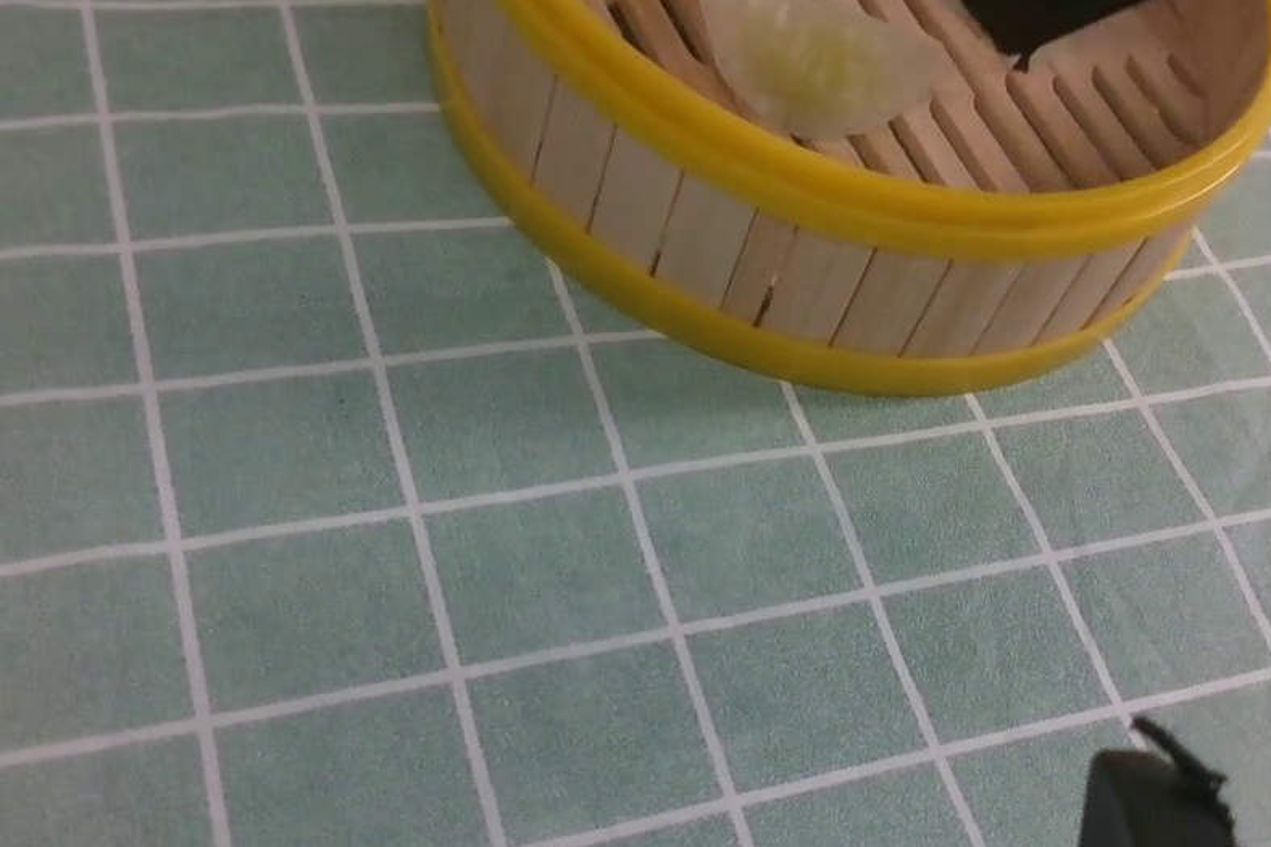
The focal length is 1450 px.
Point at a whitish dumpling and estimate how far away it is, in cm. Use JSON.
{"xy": [821, 68], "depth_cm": 35.3}
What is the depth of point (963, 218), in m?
0.314
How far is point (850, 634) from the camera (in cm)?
32.3
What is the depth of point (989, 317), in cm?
34.3
